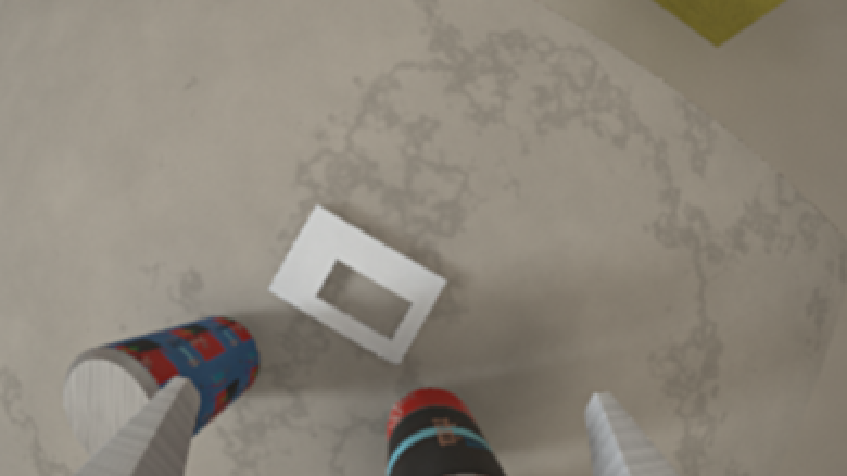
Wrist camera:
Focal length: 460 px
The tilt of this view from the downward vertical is 5°.
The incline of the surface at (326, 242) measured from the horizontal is 0°.
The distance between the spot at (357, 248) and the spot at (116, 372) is 0.159 m.
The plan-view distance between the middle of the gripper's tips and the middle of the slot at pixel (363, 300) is 0.019 m.
